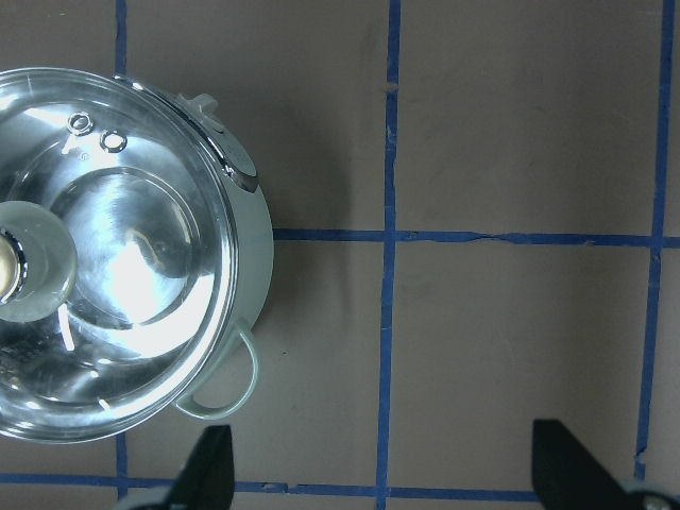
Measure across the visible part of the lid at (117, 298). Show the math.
True size ≈ 22.5 cm
Edge pixels: (117, 81), (117, 431)
Size in pixels = 431 - 81 = 350 px
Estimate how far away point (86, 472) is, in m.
0.466
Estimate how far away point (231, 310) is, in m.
0.321
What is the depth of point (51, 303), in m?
0.280
